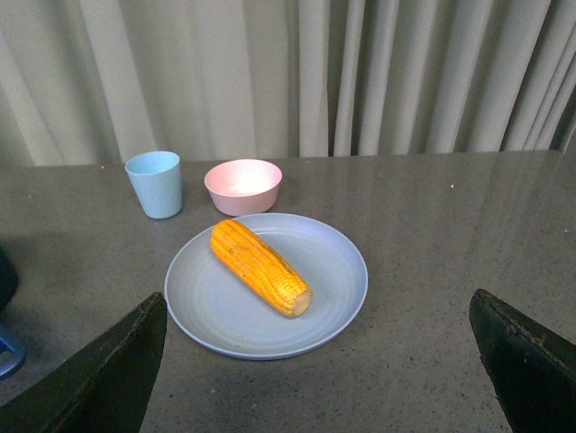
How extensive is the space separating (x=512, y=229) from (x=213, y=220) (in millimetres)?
443

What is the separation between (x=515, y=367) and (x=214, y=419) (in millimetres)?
281

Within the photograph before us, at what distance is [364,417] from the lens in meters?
0.30

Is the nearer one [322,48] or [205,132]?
[322,48]

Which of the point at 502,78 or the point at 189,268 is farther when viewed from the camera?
the point at 502,78

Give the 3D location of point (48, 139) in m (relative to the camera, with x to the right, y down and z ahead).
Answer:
(-0.470, -0.150, 0.712)

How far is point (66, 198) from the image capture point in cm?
62.4

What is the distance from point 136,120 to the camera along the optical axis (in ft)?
2.26

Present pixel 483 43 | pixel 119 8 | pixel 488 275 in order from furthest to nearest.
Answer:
pixel 483 43
pixel 119 8
pixel 488 275

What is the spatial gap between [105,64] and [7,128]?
258 millimetres

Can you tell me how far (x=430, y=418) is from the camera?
301 millimetres

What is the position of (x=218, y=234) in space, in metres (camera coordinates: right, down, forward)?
(-0.084, 0.021, 0.448)

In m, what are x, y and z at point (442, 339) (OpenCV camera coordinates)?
(0.156, 0.124, 0.367)

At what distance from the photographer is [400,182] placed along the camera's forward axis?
66.1 cm

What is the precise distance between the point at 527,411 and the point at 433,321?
331 millimetres

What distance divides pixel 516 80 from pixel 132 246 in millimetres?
704

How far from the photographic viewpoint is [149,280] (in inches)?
17.57

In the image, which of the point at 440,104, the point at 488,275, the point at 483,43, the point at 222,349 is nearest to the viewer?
the point at 222,349

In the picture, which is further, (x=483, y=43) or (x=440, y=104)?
(x=440, y=104)

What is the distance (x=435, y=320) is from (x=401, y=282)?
6.4 cm

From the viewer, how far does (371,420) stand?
29.9cm

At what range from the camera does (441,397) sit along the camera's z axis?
1.036 ft

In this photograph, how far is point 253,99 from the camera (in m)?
0.67
